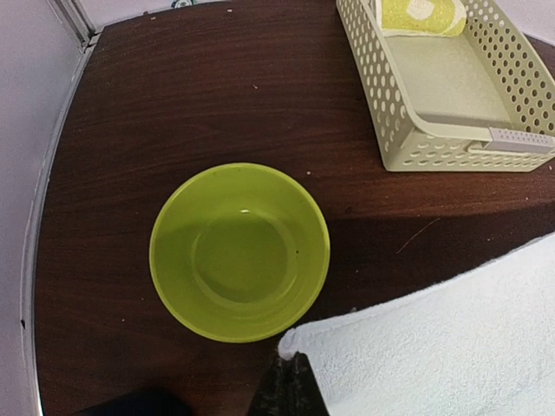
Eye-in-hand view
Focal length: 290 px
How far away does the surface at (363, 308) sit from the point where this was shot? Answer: About 21.1 cm.
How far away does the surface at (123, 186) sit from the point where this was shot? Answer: About 24.3 cm.
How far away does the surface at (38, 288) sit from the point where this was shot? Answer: About 21.2 cm.
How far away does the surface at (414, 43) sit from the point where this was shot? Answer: About 29.3 cm.
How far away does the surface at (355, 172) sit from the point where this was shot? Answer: About 24.6 cm.
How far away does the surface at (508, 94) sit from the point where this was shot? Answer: About 26.0 cm.
